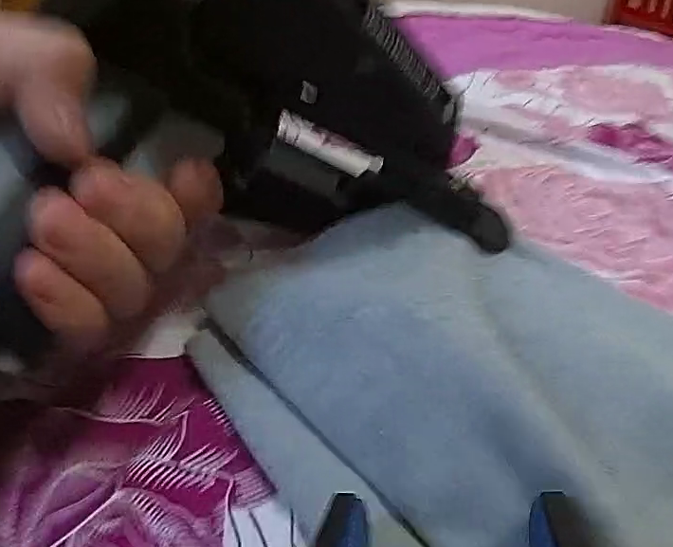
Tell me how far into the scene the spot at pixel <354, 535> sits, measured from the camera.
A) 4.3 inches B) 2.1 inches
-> A) 4.3 inches
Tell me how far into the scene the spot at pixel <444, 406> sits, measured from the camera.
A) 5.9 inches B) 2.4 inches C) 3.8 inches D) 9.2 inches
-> A) 5.9 inches
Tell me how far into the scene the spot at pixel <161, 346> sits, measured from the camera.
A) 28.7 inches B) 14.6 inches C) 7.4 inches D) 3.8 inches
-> C) 7.4 inches
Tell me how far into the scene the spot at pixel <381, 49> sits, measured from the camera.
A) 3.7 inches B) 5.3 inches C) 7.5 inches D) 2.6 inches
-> B) 5.3 inches
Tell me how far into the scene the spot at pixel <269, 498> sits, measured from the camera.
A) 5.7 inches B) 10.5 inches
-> A) 5.7 inches
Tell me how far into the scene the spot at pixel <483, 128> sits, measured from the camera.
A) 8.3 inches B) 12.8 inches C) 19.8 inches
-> B) 12.8 inches
